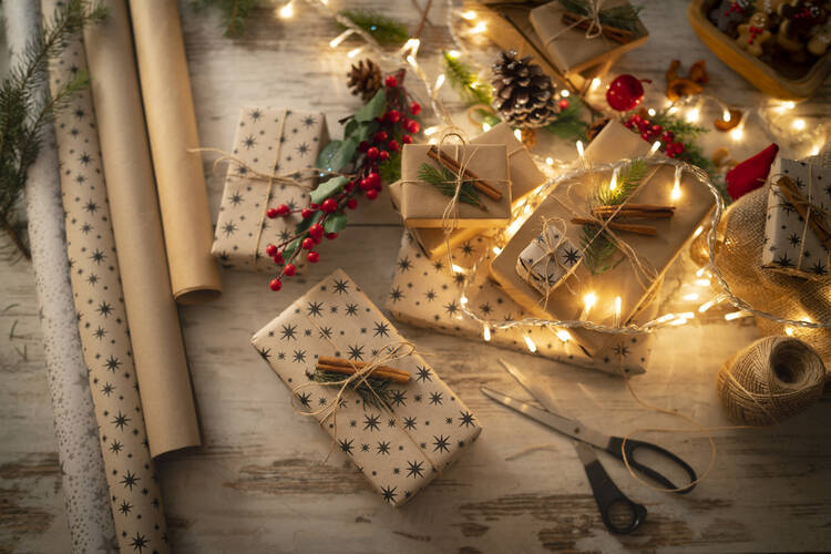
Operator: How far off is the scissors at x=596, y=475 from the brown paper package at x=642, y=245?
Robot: About 8.8 inches.
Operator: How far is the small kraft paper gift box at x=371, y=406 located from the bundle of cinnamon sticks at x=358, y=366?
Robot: About 1.5 inches.
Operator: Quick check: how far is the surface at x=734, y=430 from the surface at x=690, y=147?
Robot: About 11.4 inches.
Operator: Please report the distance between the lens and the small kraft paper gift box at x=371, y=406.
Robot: About 25.0 inches.
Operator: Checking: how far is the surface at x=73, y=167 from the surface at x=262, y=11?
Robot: About 10.7 inches.
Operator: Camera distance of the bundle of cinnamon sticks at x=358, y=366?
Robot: About 25.2 inches.
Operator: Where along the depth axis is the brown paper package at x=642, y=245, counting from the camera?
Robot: About 25.3 inches.
